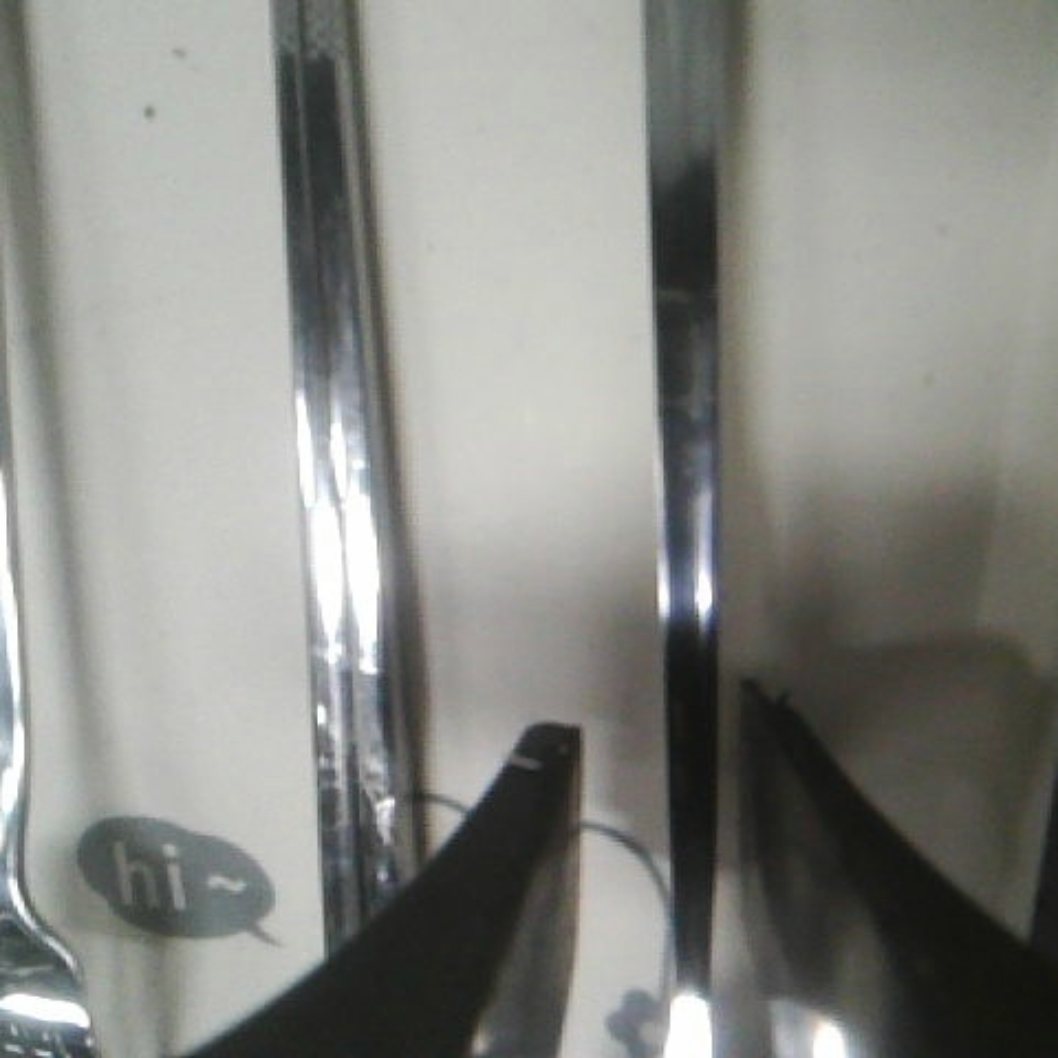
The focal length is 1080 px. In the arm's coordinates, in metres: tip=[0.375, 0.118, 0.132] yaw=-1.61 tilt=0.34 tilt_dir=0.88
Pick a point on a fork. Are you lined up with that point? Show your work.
Fork: pixel (14, 975)
Where the gripper would land: (703, 752)
Gap right in the picture ≈ -0.097 m
Gap up in the picture ≈ -0.038 m
Picture right, in the arm's axes = (cos(yaw), sin(yaw)) = (cos(-1.61), sin(-1.61)) = (-0.039, -0.999)
Picture up, in the arm's axes = (-sin(yaw), cos(yaw)) = (0.999, -0.039)
Move = gap right · picture right + gap up · picture up = -0.097 · (-0.039, -0.999) + (-0.038) · (0.999, -0.039) = (-0.034, 0.098) m
Goal = tip + move = (0.375, 0.118) + (-0.034, 0.098) = (0.341, 0.216) m
Length of the move = √((-0.034)² + 0.098²) = 0.104 m
Lined up (within 0.02 m)? 0.104 ≥ 0.02, so no
